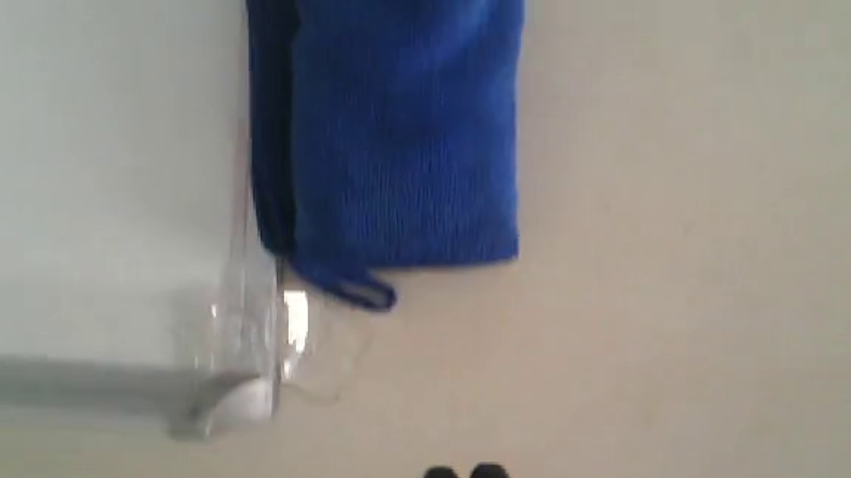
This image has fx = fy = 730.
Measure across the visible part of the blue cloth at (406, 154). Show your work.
True size: about 7.7 cm
Edges: (253, 154), (514, 154)
Size in the image = 514 - 253 = 261 px
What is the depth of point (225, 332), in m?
0.233
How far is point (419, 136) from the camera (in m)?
0.199
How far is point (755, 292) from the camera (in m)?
0.248
